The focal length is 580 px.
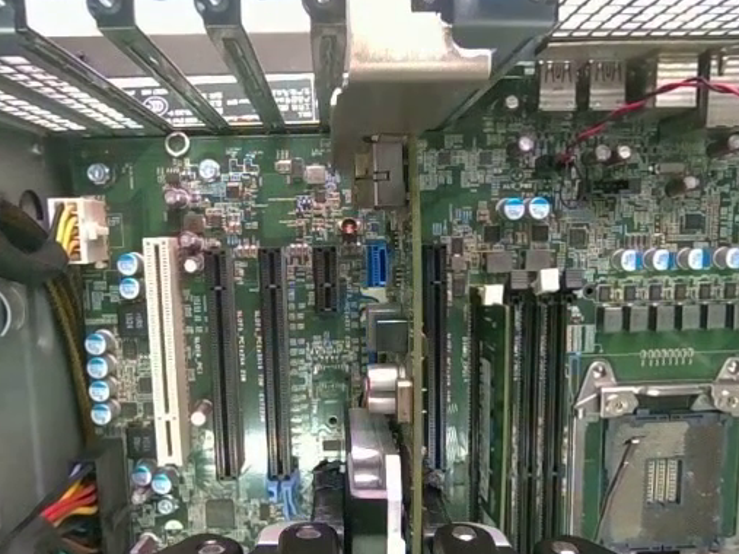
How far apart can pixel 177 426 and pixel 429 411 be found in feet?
0.318

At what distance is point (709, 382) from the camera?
0.769 ft

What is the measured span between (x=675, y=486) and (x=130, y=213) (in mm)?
245

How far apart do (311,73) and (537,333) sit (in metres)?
0.132

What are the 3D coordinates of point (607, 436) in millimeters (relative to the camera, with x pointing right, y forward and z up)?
(96, 231, -65)

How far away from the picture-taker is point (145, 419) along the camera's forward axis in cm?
22.0

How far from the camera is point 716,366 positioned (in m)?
0.234

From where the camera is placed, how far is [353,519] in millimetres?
116

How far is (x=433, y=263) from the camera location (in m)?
0.215

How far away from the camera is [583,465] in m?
0.232

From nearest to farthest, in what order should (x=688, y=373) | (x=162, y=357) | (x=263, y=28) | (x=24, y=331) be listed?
(x=263, y=28), (x=24, y=331), (x=162, y=357), (x=688, y=373)

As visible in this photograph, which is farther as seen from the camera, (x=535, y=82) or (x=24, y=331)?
(x=535, y=82)

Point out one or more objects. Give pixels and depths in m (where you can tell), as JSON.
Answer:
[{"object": "silvery bracket", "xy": [392, 86]}, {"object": "gpu", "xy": [385, 438]}, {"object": "motherboard", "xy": [582, 247], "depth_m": 0.227}]

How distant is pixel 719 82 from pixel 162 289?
203 millimetres

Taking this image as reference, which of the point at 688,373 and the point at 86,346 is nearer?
the point at 86,346

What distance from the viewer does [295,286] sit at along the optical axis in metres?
0.222

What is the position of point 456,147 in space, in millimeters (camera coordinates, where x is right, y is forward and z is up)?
(33, 222, 49)

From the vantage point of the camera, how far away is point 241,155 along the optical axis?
0.715 feet
